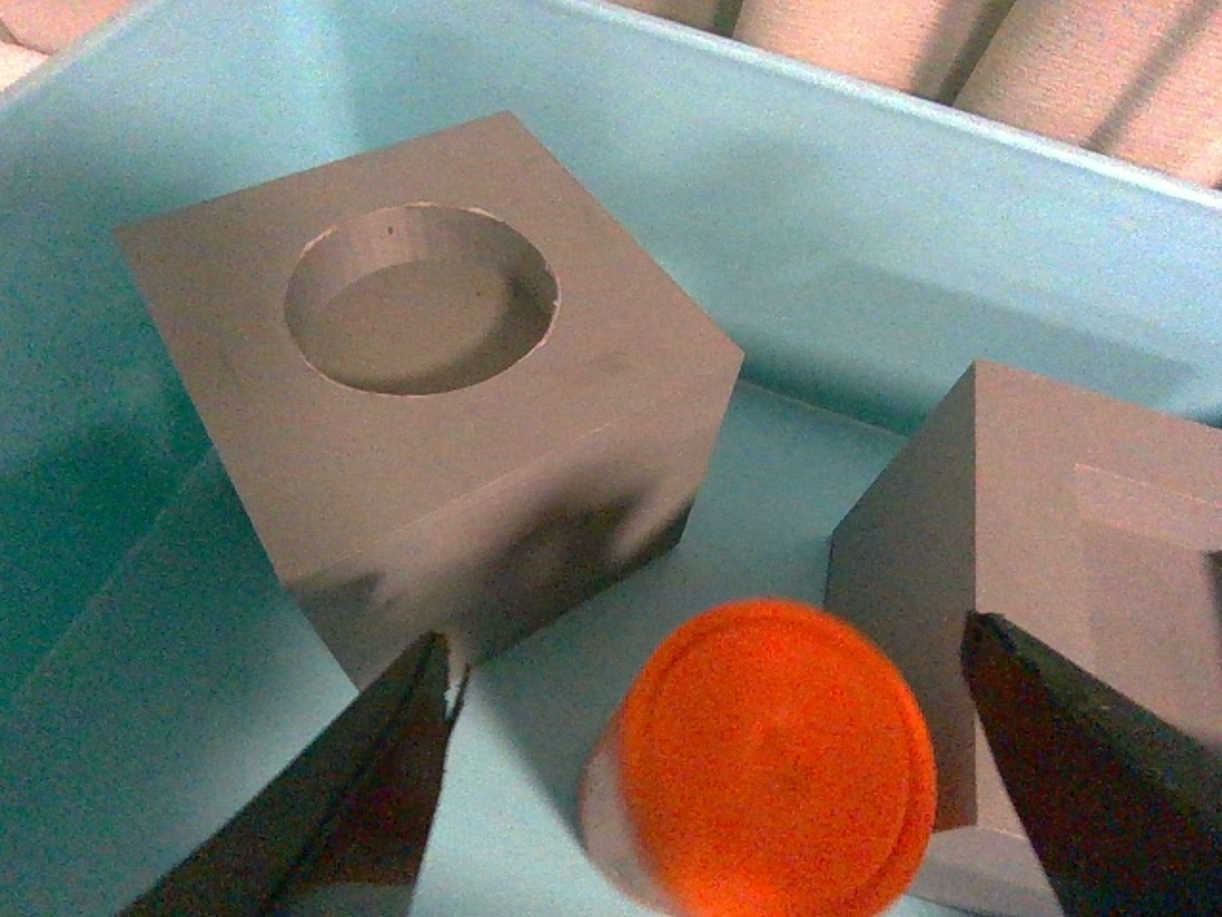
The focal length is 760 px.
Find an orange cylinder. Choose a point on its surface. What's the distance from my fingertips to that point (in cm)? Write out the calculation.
Where the fingertips would meet: pixel (671, 638), depth ≈ 10.0 cm
Orange cylinder: pixel (779, 753), depth ≈ 10.6 cm
Forward = object depth - fingertip depth = 10.6 - 10.0 = 0.6 cm
Right of the fingertips ≈ 1.6 cm
Down from the fingertips ≈ 1.8 cm
Straight-line distance = sqrt(forward^2 + right^2 + down^2) = sqrt(0.6^2 + 1.6^2 + 1.8^2) = 2.5 cm
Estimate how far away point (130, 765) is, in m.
0.172
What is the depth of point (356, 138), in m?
0.219
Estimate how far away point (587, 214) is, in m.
0.164
